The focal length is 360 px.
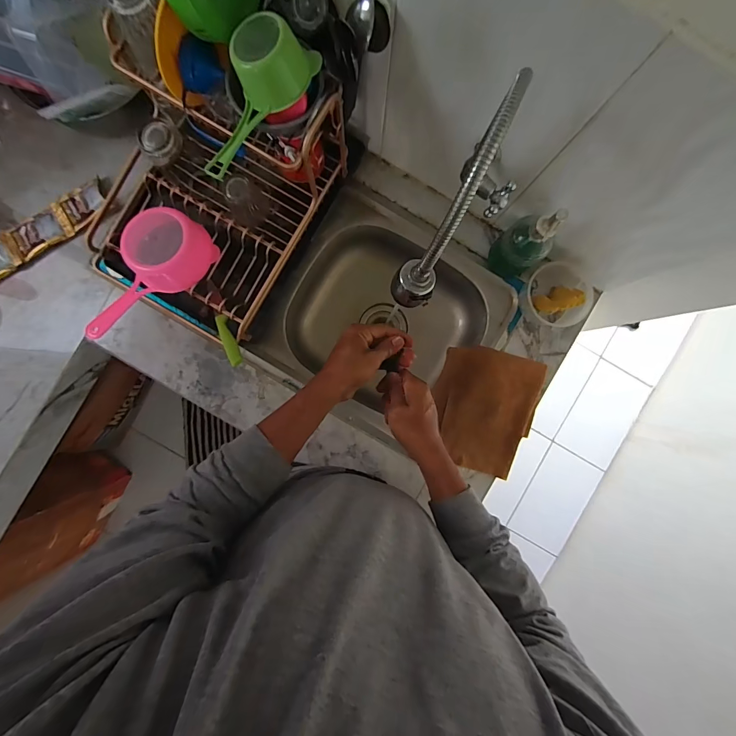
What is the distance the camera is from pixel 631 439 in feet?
4.343

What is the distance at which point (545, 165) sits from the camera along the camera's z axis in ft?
1.623

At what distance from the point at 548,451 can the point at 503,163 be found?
47.83 inches

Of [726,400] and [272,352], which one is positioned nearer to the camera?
[272,352]

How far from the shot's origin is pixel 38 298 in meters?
0.668

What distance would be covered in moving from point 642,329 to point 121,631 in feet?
5.718

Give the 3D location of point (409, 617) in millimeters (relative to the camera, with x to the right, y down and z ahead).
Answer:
(31, 191, 279)

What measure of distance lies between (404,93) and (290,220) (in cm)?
26.3

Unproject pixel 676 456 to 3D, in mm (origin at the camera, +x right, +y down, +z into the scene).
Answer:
(968, 278, 1146)

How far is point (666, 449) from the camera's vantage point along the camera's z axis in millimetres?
1179

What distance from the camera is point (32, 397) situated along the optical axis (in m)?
0.663

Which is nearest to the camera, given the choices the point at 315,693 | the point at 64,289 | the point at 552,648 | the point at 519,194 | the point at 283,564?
the point at 315,693

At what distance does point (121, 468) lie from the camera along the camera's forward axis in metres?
1.360

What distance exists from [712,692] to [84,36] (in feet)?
6.052

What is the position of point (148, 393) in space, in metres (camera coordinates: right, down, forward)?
(-0.854, 0.099, 1.420)

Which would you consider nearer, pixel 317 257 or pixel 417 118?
pixel 417 118

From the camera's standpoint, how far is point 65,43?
53.8 cm

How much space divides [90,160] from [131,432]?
3.415 ft

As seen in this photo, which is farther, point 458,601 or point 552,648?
point 552,648

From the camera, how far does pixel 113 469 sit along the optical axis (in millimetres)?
1315

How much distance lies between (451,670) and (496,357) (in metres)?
0.505

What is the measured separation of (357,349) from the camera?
1.623ft

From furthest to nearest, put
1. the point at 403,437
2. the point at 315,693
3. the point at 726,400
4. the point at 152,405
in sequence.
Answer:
the point at 152,405, the point at 726,400, the point at 403,437, the point at 315,693
